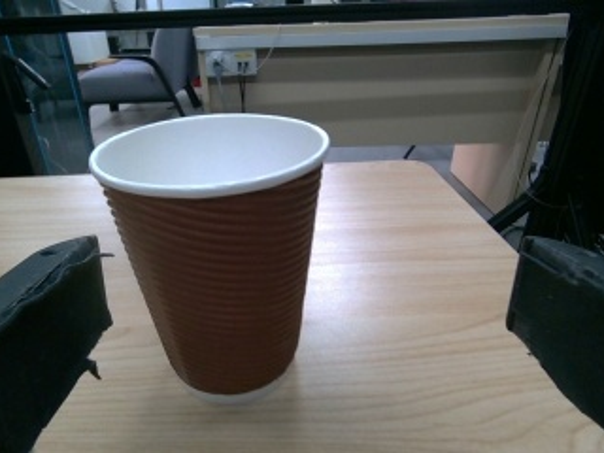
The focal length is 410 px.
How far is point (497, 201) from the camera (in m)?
1.687
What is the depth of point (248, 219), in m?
0.127
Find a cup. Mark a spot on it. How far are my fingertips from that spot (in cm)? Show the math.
Where the fingertips would meet: at (305, 250), depth ≈ 11.2 cm
Cup: at (216, 255), depth ≈ 13.3 cm
Forward = object depth - fingertip depth = 13.3 - 11.2 = 2.1 cm
Right of the fingertips ≈ -2.7 cm
Down from the fingertips ≈ 0.3 cm
Straight-line distance = √(forward² + right² + down²) = √(2.1² + (-2.7)² + 0.3²) = 3.4 cm
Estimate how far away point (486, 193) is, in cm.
177.5
